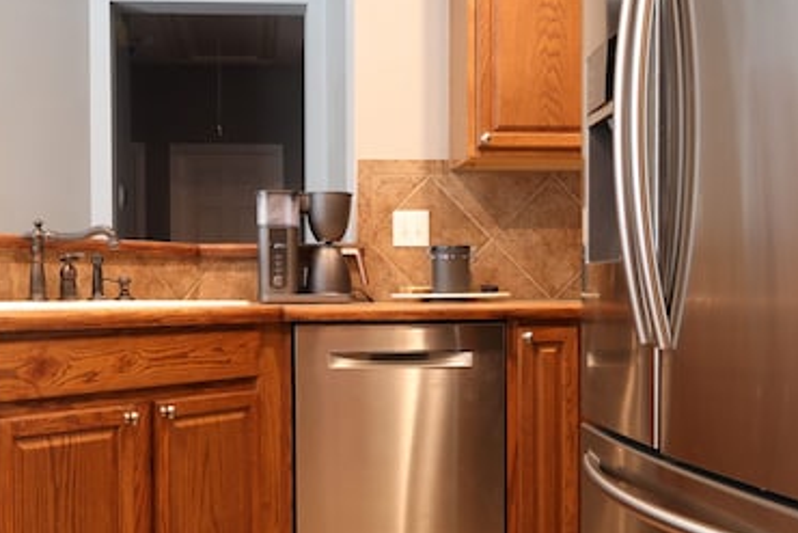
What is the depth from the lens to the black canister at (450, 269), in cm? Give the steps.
Opposite edges: (450, 245), (450, 293)
True size across the view ≈ 14.9 cm
Size in pixels = 293 − 245 = 48 px
Focal length ≈ 900 px
Depth = focal length × true size / size in pixels = 900 × 14.9 / 48 = 279.4 cm
